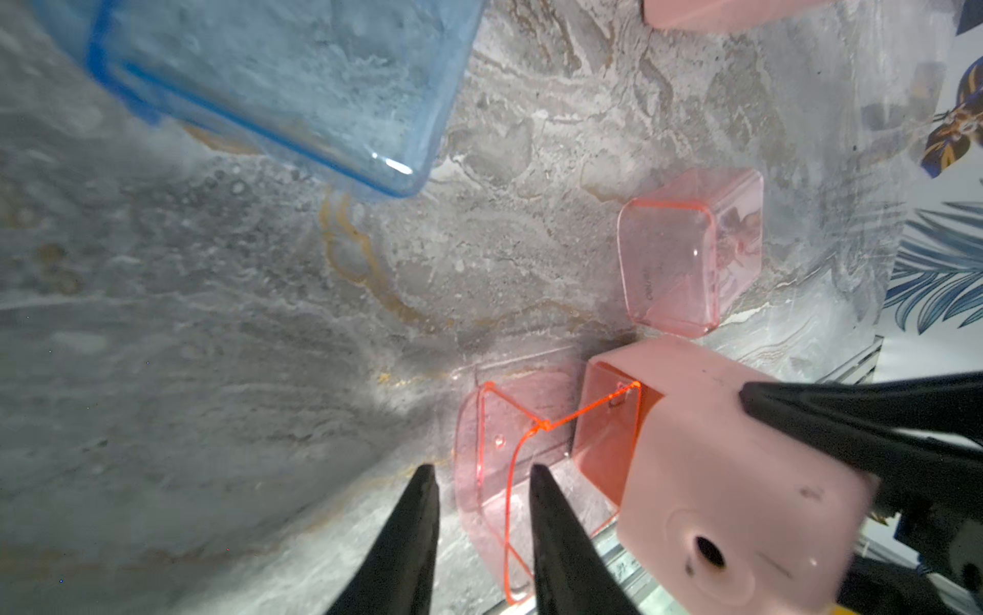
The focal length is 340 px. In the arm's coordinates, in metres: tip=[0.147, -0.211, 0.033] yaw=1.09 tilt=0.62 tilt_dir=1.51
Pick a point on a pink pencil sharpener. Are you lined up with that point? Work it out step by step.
Pink pencil sharpener: at (733, 479)
Where the gripper would land if it went straight down: (444, 438)
Offset right in the image ≈ 0.053 m
Offset up in the image ≈ 0.004 m
Image right, in the arm's axes = (cos(yaw), sin(yaw)) = (cos(1.09), sin(1.09)) = (0.462, 0.887)
Image up, in the arm's axes = (-sin(yaw), cos(yaw)) = (-0.887, 0.462)
Move = offset right * image right + offset up * image up = 0.053 * (0.462, 0.887) + 0.004 * (-0.887, 0.462) = (0.021, 0.049) m
Target = tip + move = (0.147, -0.211) + (0.021, 0.049) = (0.168, -0.162) m
Distance to move = sqrt(0.021^2 + 0.049^2) = 0.053 m
Lined up (within 0.02 m)? 0.053 >= 0.02, so no
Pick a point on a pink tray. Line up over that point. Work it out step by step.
Pink tray: at (494, 453)
Where the gripper would land if it went straight down: (444, 438)
Offset right in the image ≈ 0.020 m
Offset up in the image ≈ -0.013 m
Image right, in the arm's axes = (cos(yaw), sin(yaw)) = (cos(1.09), sin(1.09)) = (0.462, 0.887)
Image up, in the arm's axes = (-sin(yaw), cos(yaw)) = (-0.887, 0.462)
Move = offset right * image right + offset up * image up = 0.020 * (0.462, 0.887) + (-0.013) * (-0.887, 0.462) = (0.021, 0.012) m
Target = tip + move = (0.147, -0.211) + (0.021, 0.012) = (0.168, -0.199) m
Distance to move = sqrt(0.021^2 + 0.012^2) = 0.024 m
Lined up before moving (within 0.02 m)? 0.024 >= 0.02, so no
